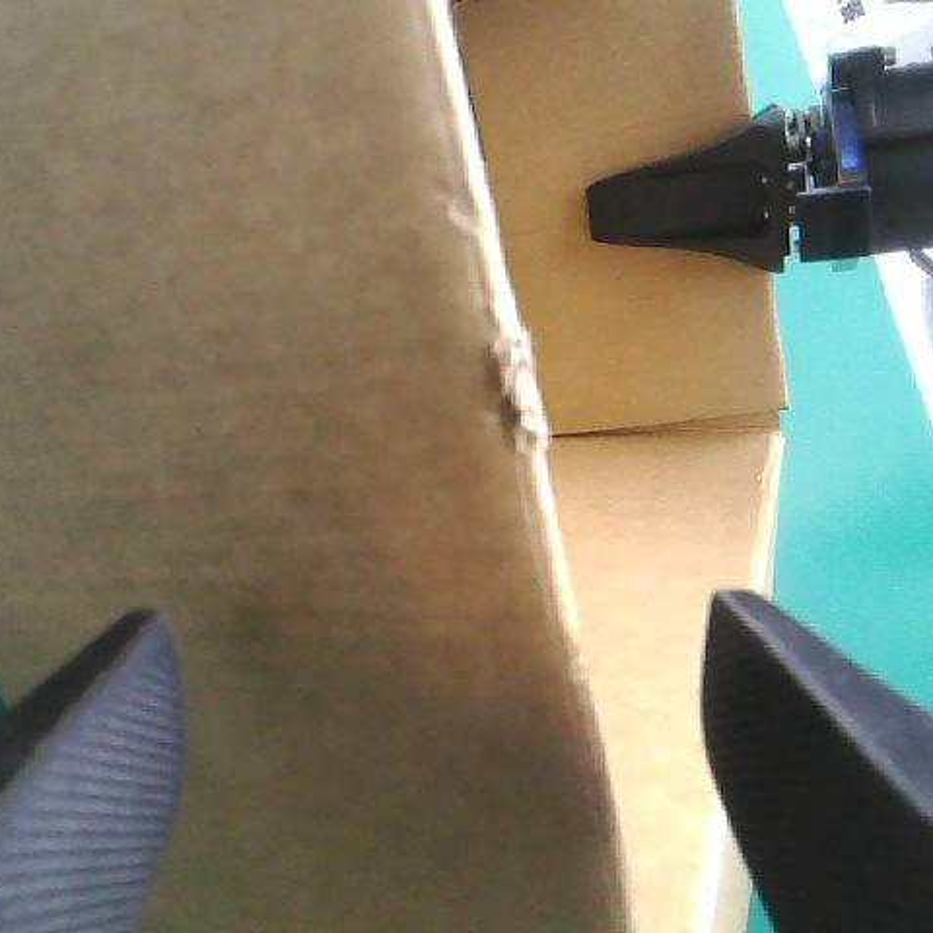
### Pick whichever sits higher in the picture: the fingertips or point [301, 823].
the fingertips

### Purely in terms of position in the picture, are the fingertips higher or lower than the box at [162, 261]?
lower

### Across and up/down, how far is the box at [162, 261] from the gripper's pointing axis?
left: 3.3 cm, then up: 4.9 cm

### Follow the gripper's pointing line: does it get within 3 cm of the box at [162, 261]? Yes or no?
no

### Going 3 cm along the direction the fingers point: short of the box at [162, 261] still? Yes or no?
no

